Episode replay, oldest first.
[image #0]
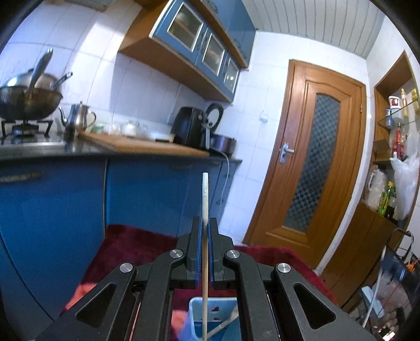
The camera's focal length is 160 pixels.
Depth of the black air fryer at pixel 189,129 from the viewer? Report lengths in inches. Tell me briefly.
The camera is 40.5 inches from the black air fryer at pixel 189,129.
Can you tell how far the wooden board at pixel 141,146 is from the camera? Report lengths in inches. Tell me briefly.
19.6 inches or so.
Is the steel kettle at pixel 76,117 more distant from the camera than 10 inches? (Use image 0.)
Yes.
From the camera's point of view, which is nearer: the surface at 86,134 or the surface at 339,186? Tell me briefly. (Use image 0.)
The surface at 86,134, I think.
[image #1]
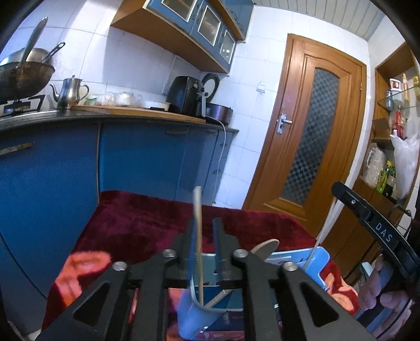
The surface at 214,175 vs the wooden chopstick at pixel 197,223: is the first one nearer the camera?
No.
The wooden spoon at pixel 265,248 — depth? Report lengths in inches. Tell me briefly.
Around 5.2 inches.
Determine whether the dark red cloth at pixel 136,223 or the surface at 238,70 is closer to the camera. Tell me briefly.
Closer: the dark red cloth at pixel 136,223
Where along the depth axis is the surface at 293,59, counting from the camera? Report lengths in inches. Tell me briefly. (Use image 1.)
Looks like 39.0 inches.
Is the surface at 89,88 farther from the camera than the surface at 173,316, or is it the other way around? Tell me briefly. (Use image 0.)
The surface at 89,88 is further away.
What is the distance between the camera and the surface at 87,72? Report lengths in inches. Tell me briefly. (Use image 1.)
About 21.0 inches from the camera.
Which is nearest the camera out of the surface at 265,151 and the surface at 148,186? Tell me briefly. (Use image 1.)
Looks like the surface at 148,186.
